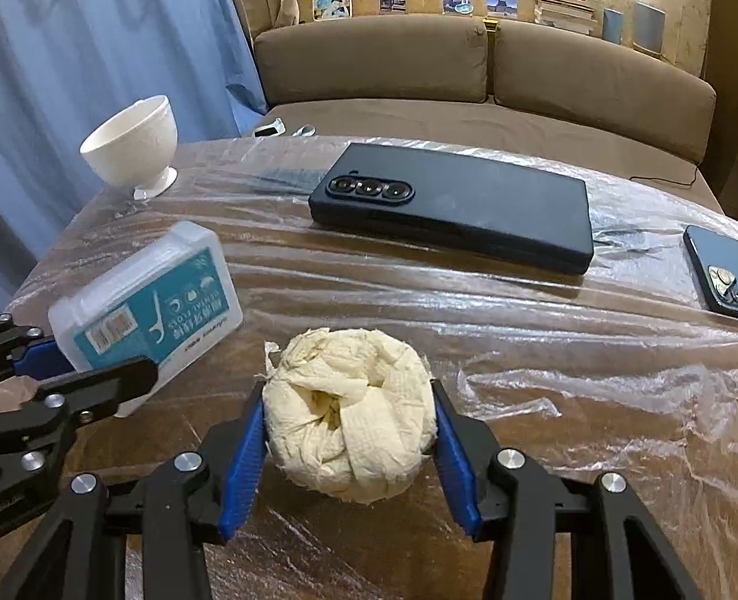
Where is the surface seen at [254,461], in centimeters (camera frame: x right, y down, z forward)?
(-3.1, 4.4, 9.0)

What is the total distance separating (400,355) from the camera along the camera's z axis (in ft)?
0.37

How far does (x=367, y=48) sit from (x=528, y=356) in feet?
4.55

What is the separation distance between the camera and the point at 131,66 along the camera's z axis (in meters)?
0.72

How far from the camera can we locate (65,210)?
651mm

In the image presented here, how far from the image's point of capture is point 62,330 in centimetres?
10.0

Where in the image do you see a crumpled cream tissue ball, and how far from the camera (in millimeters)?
(353, 418), 97 millimeters

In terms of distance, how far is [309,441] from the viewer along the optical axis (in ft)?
0.31

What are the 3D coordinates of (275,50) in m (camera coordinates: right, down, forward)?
(-0.365, -1.021, 1.211)

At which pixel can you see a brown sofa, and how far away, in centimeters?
(486,66), 108.6 centimeters

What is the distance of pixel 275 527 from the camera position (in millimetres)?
109

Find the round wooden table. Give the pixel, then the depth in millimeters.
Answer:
(634, 439), 104 millimeters

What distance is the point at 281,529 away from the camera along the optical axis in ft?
0.36

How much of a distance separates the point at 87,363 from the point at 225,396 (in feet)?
0.20

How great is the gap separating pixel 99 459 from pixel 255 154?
9.36 inches

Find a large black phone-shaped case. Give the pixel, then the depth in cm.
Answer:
(450, 214), 17.4 cm

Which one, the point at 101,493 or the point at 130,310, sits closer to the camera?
the point at 101,493

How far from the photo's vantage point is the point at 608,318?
0.14 m

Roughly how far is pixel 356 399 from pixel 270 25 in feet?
5.57

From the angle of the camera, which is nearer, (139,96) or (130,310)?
(130,310)

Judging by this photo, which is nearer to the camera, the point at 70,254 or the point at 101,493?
the point at 101,493
